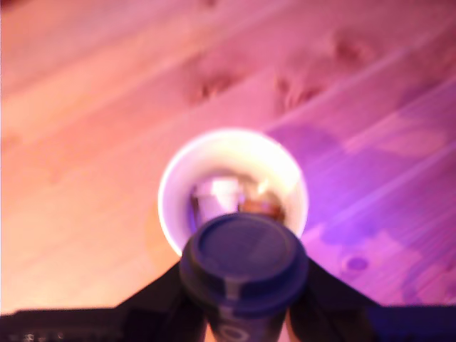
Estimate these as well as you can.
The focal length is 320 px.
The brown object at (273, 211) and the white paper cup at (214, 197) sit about 1.6 in from each other.
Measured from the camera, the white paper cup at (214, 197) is 8.5 in away.
